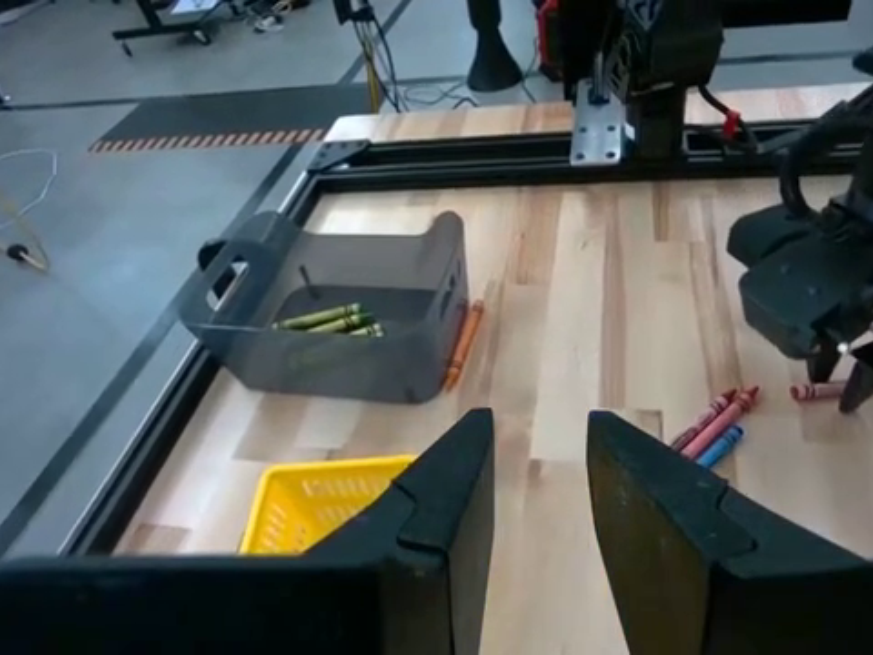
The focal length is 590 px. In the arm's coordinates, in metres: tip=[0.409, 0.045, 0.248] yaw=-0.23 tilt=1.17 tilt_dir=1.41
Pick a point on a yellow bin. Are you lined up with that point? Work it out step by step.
Yellow bin: at (324, 504)
Where the gripper would land if it went straight down: below the picture
Gap right in the picture ≈ -0.146 m
Gap up in the picture ≈ 0.124 m
Picture right, in the arm's axes = (cos(yaw), sin(yaw)) = (cos(-0.23), sin(-0.23)) = (0.974, -0.228)
Picture up, in the arm's axes = (-sin(yaw), cos(yaw)) = (0.228, 0.974)
Move = gap right · picture right + gap up · picture up = -0.146 · (0.974, -0.228) + 0.124 · (0.228, 0.974) = (-0.114, 0.154) m
New position = tip + move = (0.409, 0.045) + (-0.114, 0.154) = (0.295, 0.199) m
Length of the move = √((-0.114)² + 0.154²) = 0.192 m
Lined up (within 0.02 m)? 0.192 ≥ 0.02, so no
